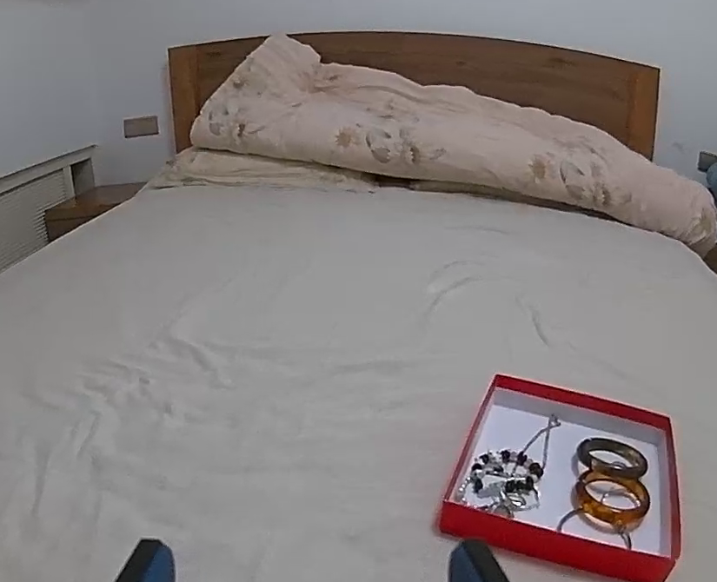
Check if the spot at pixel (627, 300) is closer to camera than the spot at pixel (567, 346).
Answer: No
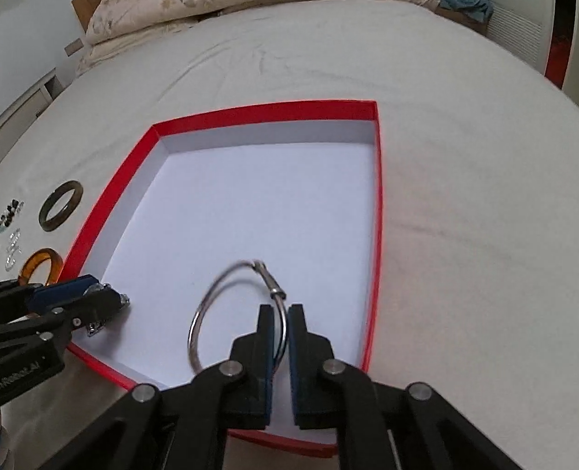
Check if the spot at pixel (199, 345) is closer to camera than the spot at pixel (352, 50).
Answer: Yes
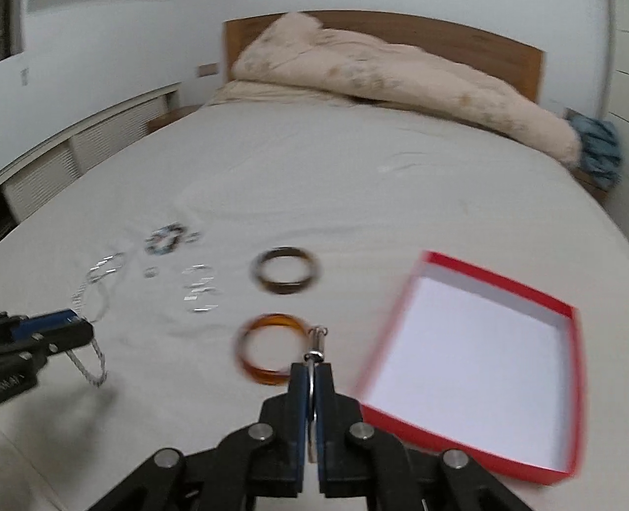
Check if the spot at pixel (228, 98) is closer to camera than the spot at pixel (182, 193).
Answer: No
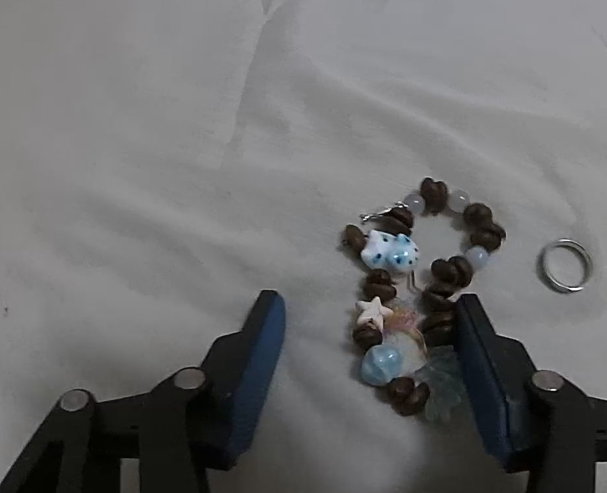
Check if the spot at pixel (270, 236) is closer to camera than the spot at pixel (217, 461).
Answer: No
